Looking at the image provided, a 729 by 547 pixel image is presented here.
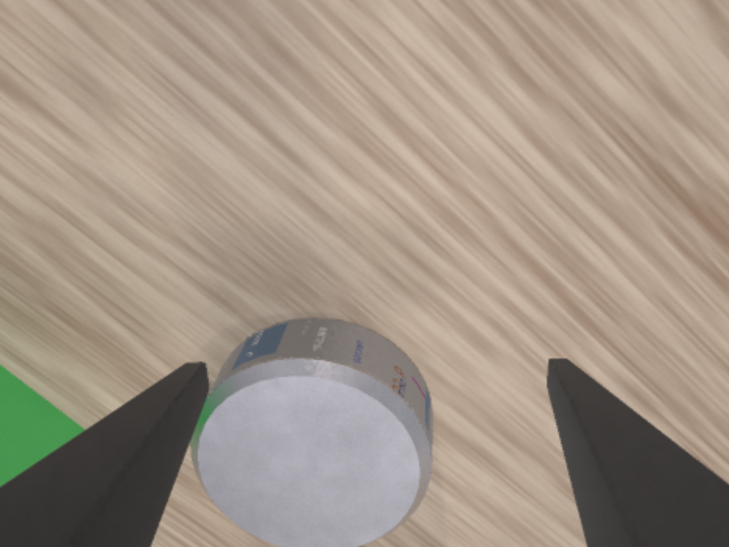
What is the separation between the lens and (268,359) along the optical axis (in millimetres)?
220

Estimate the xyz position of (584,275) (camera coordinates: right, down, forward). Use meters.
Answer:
(0.078, 0.000, 0.227)

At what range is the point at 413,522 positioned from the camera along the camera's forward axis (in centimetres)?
28.5

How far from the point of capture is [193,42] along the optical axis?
206mm

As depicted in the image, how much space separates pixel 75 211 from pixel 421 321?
0.13 metres

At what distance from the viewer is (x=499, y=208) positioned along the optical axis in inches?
8.63

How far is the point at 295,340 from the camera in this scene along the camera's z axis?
228 mm

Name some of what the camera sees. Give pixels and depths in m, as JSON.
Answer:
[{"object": "can", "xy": [316, 435], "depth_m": 0.225}]

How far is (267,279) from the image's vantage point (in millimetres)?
241

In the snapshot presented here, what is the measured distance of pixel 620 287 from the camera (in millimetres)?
227

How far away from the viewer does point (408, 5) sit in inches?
7.63

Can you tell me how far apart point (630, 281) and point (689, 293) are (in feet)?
0.07

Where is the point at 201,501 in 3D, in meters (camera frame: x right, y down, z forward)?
(-0.069, 0.097, 0.292)

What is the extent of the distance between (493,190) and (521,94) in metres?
0.03
